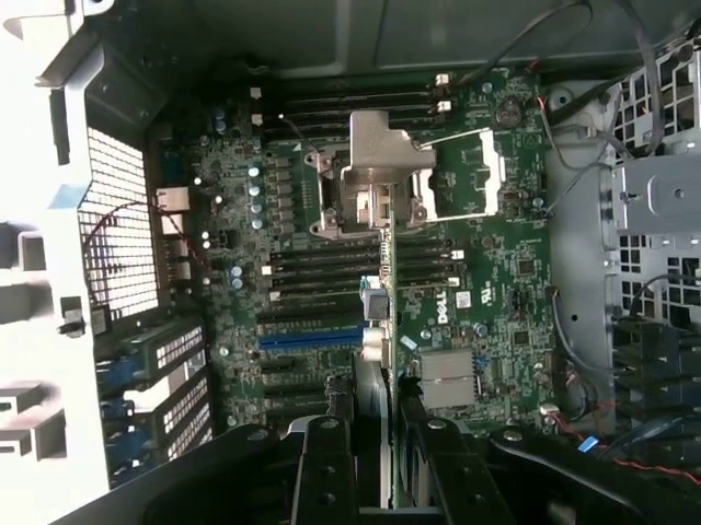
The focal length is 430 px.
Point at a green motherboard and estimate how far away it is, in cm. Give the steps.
Position in the image: (280, 279)
Opposite edges: (204, 266), (547, 248)
Span in the image = √((547 − 204)² + (266 − 248)²) = 343 px
True span ≈ 27.6 cm
Distance from the camera = focal length × true span ÷ span in the image = 430 × 27.6 ÷ 343 = 34.6 cm
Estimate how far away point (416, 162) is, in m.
0.126
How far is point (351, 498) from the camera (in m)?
0.074
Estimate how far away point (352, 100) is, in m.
0.342
